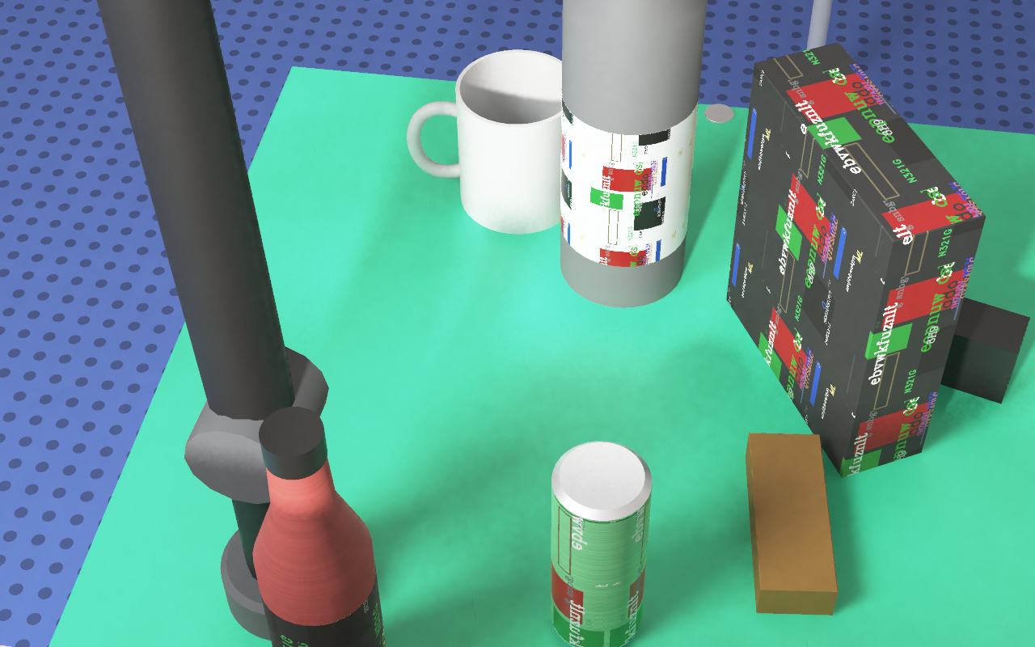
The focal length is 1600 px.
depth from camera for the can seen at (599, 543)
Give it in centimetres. 83.8 cm
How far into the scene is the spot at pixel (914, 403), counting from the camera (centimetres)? 97.3 cm
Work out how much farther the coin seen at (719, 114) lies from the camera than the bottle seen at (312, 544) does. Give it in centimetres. 48.0 cm
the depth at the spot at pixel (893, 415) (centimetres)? 97.3 cm
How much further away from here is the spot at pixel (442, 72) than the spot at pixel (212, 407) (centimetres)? 189.4 cm
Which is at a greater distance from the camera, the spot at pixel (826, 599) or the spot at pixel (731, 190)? The spot at pixel (731, 190)
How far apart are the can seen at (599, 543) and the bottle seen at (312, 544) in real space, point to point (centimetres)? 15.8 cm
